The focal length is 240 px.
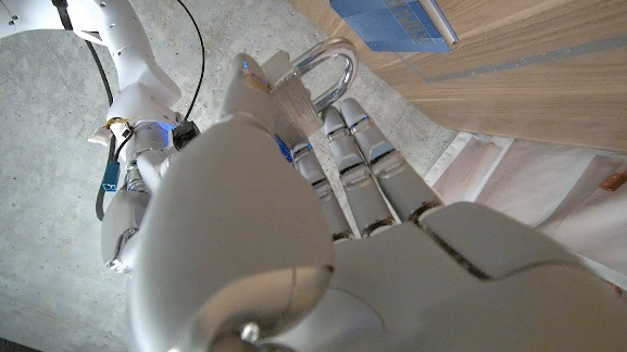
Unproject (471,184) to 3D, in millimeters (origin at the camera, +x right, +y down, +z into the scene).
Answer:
(468, 23, 733)

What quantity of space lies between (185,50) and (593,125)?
1.00 meters

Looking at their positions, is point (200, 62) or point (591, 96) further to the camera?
point (200, 62)

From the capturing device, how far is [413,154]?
3.121 ft

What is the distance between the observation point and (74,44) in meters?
0.73

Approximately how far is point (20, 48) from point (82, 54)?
17.3 centimetres

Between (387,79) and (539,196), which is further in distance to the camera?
(387,79)

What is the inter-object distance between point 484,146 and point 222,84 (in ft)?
2.80

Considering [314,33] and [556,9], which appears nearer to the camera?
[556,9]

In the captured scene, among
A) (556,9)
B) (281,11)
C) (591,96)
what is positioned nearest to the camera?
(556,9)

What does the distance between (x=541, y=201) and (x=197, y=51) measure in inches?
39.45

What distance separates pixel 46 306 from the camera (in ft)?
3.05

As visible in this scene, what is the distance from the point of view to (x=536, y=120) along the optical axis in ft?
1.70

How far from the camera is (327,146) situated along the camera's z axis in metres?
0.90

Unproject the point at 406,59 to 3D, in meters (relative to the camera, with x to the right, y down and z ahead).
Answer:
(0.237, -0.273, 0.628)

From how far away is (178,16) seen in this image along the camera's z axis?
754 mm

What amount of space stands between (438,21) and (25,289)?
5.104ft

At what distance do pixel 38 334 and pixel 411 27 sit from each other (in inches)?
64.71

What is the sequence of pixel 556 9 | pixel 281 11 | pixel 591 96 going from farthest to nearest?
pixel 281 11 > pixel 591 96 > pixel 556 9

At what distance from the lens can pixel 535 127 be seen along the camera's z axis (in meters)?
0.55

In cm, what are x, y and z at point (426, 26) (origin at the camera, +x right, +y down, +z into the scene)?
(19.7, -24.0, 43.4)

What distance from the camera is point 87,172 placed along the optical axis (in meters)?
0.83

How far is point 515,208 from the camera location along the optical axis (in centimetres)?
58.6
